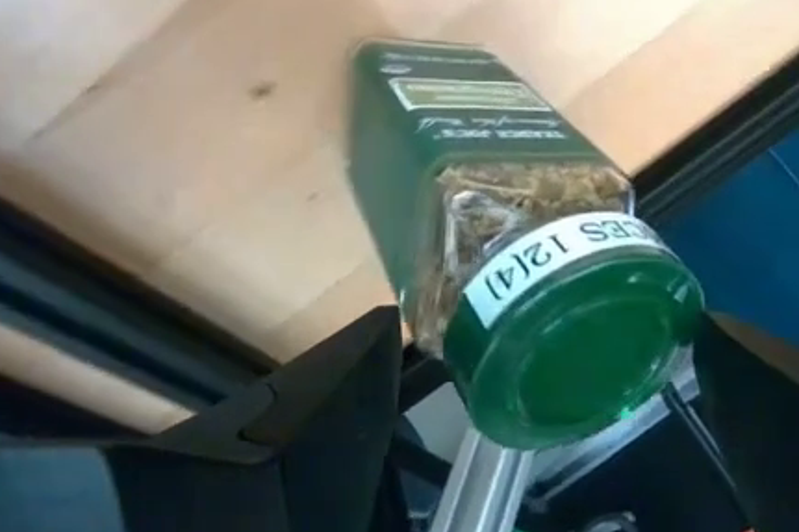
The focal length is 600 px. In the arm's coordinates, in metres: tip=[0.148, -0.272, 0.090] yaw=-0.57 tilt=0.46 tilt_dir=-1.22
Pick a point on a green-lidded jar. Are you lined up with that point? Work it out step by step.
Green-lidded jar: pixel (553, 299)
Going straight down, the gripper lands at: (533, 337)
Error right in the image ≈ -0.003 m
Error up in the image ≈ 0.018 m
Image right, in the arm's axes = (cos(yaw), sin(yaw)) = (cos(-0.57), sin(-0.57)) = (0.842, -0.540)
Image up, in the arm's axes = (-sin(yaw), cos(yaw)) = (0.540, 0.842)
Move = error right · image right + error up · image up = -0.003 · (0.842, -0.540) + 0.018 · (0.540, 0.842) = (0.007, 0.017) m
Target = tip + move = (0.148, -0.272) + (0.007, 0.017) = (0.155, -0.255) m
Length of the move = √(0.007² + 0.017²) = 0.018 m
Lined up (within 0.02 m)? 0.018 < 0.02, so yes
